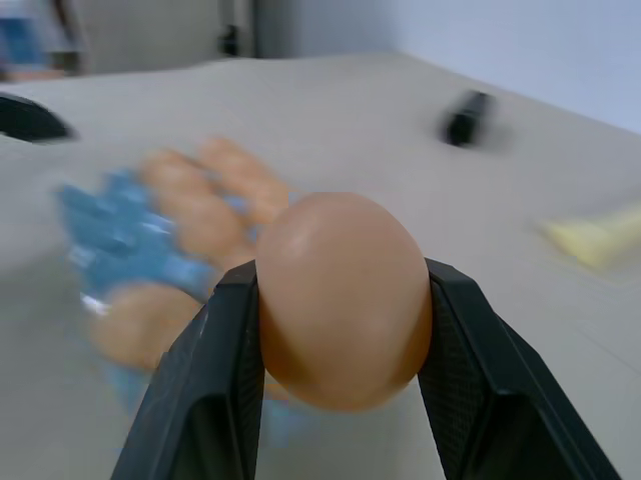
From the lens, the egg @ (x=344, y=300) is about 0.07 m away.
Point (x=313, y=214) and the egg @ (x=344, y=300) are 0.02 m apart.
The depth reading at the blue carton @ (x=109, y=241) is 0.23 m.
